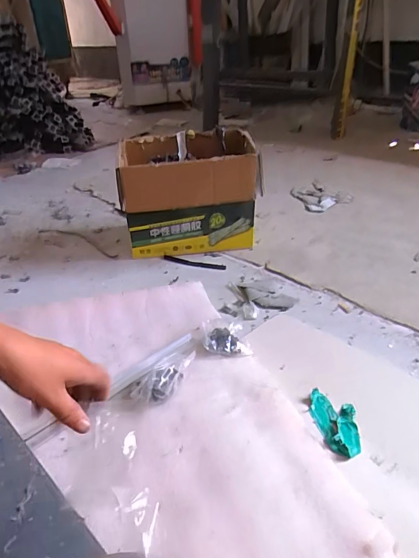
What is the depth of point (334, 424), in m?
0.58
